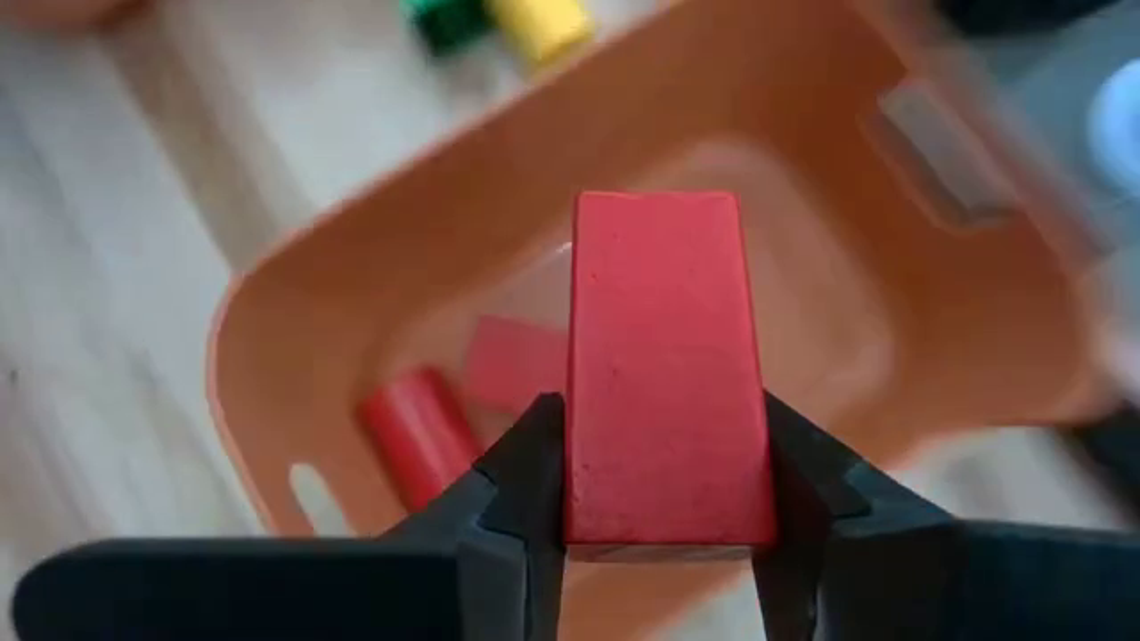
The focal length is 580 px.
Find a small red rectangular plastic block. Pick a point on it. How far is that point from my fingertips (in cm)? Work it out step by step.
Where the fingertips would meet: pixel (633, 422), depth ~ 10.9 cm
Small red rectangular plastic block: pixel (667, 428), depth ~ 8.2 cm
Forward = object depth - fingertip depth = 8.2 - 10.9 = -2.7 cm
Right of the fingertips ~ 0.2 cm
Down from the fingertips ~ -0.4 cm
Total distance = sqrt(forward**2 + right**2 + down**2) = sqrt((-2.7)**2 + 0.2**2 + (-0.4)**2) = 2.7 cm
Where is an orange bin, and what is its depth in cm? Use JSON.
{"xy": [923, 326], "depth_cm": 20.0}
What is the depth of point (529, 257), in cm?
21.6
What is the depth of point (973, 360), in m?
0.180
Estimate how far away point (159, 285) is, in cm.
23.4
